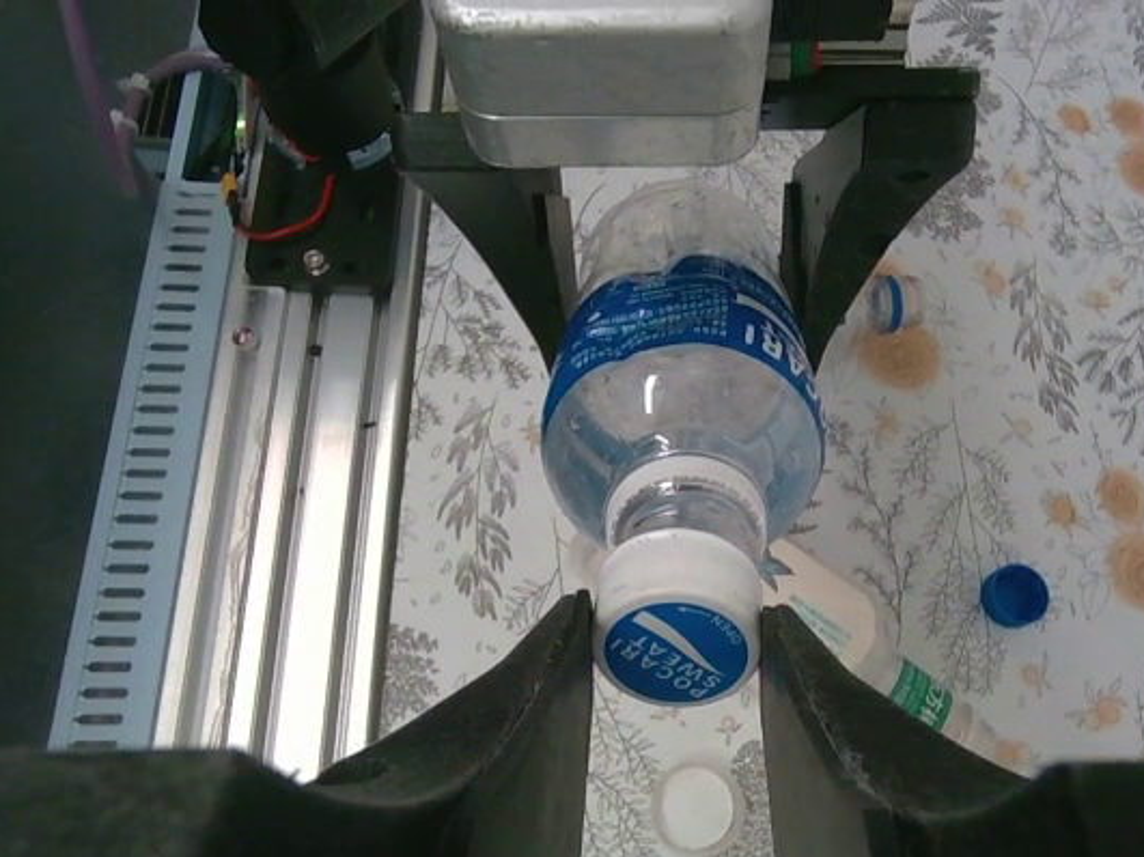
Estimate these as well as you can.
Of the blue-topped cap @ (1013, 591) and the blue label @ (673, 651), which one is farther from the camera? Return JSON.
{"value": "blue-topped cap"}
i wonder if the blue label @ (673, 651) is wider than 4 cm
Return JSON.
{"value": false}
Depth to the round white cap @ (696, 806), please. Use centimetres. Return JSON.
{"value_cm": 4.2}
